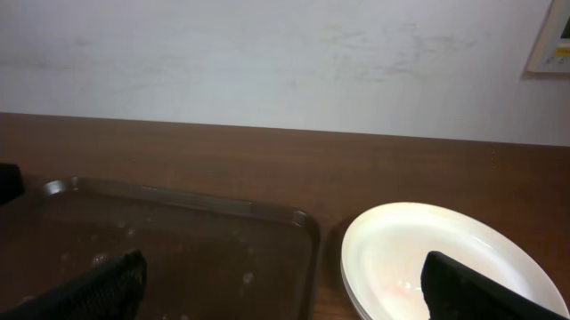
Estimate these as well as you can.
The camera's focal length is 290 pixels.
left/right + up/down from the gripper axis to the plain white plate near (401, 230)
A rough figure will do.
Right by 5 inches and down by 6 inches
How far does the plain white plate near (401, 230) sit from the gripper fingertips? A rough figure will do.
Approximately 11 inches
